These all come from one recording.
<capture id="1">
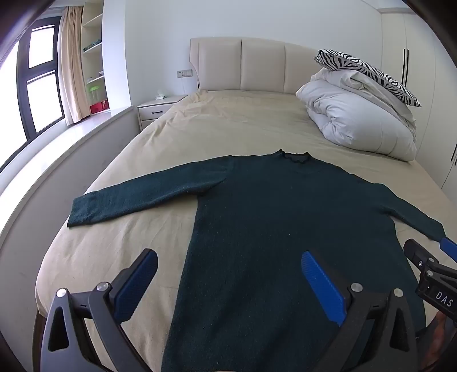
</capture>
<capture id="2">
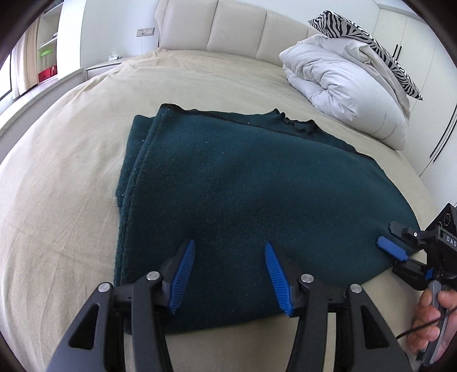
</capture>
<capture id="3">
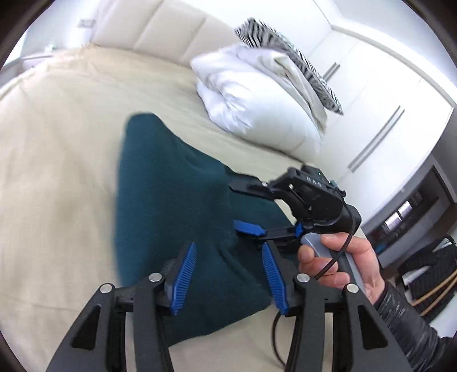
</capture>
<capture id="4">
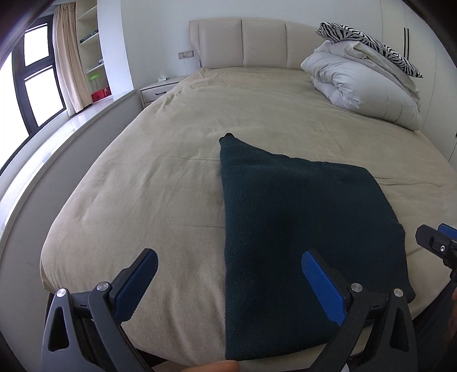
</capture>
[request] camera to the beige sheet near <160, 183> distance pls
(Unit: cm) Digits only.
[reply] 26.4
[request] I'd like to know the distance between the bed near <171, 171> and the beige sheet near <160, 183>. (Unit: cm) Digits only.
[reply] 3.0
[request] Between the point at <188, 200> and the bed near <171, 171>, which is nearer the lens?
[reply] point at <188, 200>
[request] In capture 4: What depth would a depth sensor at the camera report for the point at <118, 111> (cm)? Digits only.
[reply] 118.2
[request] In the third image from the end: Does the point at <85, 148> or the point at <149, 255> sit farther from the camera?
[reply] point at <85, 148>
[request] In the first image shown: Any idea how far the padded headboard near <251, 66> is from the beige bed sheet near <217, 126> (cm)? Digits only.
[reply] 120.1
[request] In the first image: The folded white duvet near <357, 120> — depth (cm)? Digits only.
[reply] 49.0
